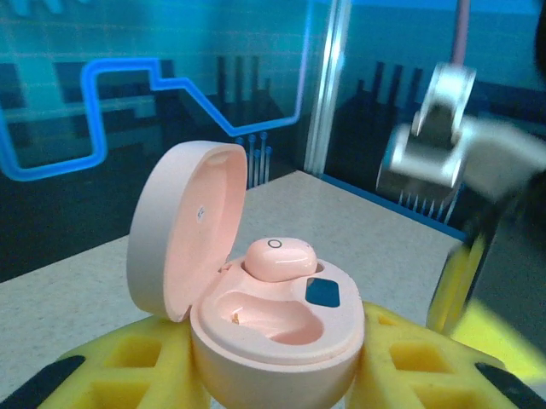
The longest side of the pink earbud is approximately 21 millimetres.
